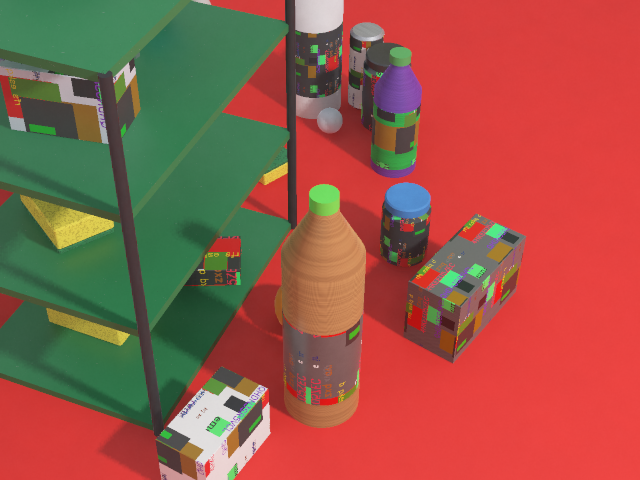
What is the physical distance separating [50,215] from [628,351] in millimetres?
713

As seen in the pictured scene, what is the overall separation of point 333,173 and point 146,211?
1.319ft

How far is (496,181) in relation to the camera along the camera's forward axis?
1536mm

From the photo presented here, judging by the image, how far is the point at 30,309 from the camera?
1317 millimetres

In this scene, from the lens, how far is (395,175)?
5.044 feet

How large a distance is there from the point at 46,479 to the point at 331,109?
0.73m

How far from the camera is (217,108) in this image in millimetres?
1105

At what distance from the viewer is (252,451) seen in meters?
1.16

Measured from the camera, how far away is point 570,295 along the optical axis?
1.36 meters

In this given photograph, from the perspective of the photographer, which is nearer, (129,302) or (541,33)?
(129,302)

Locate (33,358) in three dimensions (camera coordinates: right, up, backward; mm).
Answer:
(-346, -143, -1256)

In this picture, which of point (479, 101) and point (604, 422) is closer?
point (604, 422)

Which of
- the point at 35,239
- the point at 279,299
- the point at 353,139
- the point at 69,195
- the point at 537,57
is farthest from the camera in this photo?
the point at 537,57

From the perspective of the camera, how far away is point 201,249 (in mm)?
1171

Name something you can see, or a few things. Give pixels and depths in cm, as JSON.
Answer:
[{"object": "box", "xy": [463, 287], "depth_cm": 122.7}]

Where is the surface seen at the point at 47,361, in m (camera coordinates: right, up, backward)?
(-0.328, -0.146, -1.252)

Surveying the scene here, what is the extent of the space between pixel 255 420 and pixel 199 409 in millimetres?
65

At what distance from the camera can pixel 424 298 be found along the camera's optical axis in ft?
4.05
